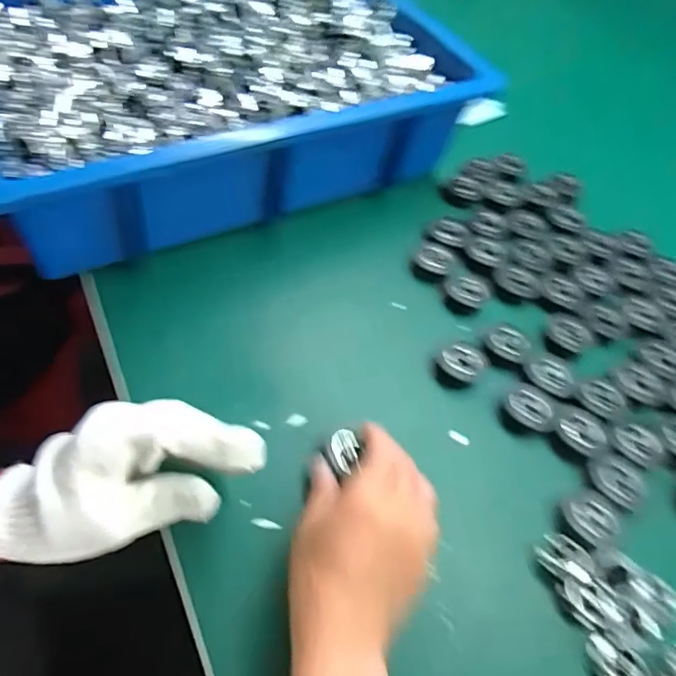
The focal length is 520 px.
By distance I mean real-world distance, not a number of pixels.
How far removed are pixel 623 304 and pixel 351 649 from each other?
0.393 meters

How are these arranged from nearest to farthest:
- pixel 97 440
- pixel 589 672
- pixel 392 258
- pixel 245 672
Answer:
pixel 97 440, pixel 245 672, pixel 589 672, pixel 392 258

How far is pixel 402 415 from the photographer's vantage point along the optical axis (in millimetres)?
426

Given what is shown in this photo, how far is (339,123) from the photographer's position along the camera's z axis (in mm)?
408

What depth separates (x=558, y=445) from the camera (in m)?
0.412

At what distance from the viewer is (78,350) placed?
63.6cm

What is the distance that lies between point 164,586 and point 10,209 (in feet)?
1.385

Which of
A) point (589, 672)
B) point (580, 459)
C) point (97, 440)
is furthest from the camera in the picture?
point (580, 459)

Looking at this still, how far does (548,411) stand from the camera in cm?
41.5

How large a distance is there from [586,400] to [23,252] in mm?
762

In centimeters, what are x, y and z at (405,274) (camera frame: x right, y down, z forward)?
(5.8, -6.0, 48.3)

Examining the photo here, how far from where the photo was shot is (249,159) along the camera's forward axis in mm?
385

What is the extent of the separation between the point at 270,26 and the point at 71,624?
64.0 centimetres

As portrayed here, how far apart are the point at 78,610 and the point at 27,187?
430 millimetres

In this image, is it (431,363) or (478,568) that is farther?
(431,363)

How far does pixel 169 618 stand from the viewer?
54.4 centimetres

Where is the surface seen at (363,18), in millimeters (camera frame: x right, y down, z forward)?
(24, -325, 513)

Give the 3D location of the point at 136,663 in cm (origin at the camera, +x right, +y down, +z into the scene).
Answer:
(-20.2, 32.1, 52.0)

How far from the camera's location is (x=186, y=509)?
0.911 ft

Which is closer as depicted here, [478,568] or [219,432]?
[219,432]

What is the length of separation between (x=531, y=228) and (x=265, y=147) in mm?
293

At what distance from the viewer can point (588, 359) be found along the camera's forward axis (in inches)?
18.47
